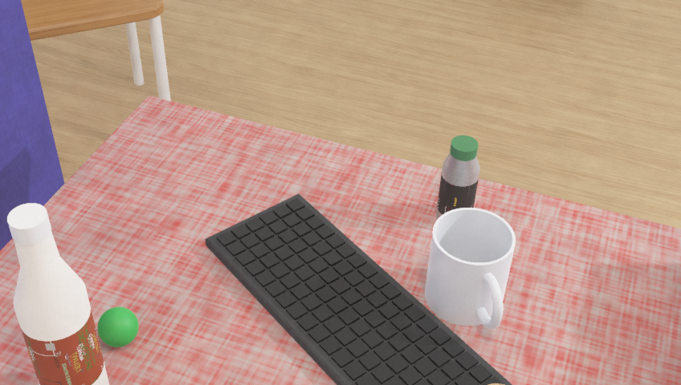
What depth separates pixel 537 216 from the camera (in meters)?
1.043

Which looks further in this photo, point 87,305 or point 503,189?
point 503,189

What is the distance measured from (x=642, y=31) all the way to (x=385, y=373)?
238.3 cm

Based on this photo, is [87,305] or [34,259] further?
[87,305]

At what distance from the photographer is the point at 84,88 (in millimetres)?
2576

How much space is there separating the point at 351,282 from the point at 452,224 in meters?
0.123

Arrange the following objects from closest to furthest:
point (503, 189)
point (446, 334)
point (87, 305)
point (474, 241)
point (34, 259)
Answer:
point (34, 259)
point (87, 305)
point (446, 334)
point (474, 241)
point (503, 189)

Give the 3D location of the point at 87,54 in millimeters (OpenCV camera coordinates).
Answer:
(-783, -430, 2717)

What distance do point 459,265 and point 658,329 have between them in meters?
0.233

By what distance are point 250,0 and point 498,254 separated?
7.359 feet

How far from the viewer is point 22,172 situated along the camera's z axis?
130.2 centimetres

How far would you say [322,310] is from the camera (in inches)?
35.47

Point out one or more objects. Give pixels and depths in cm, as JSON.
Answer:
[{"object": "ball", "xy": [117, 326], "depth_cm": 85.4}]

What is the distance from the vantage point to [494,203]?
3.472ft

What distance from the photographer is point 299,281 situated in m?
0.931

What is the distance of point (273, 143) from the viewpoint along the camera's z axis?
1136 mm

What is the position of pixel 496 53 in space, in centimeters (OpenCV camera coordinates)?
(49.6, -44.2, 278.1)

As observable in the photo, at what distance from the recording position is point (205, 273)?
3.144 feet
